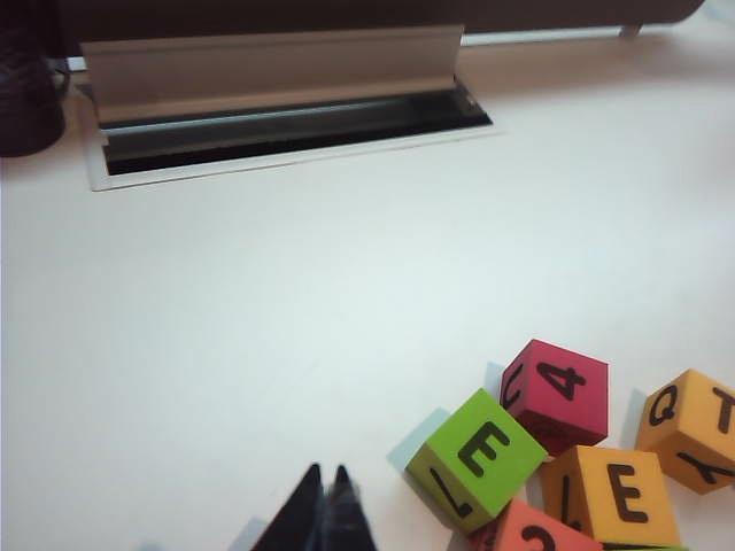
Pointing the fingers straight at the red-orange block near (524, 528) calls for a shift of 8.3 cm right and 16.1 cm down.
Measured at the fingertips, my distance to the pink block near (555, 387) is 25.5 cm.
The gripper's remaining advance to be level with the red-orange block near (524, 528) is 10.7 cm.
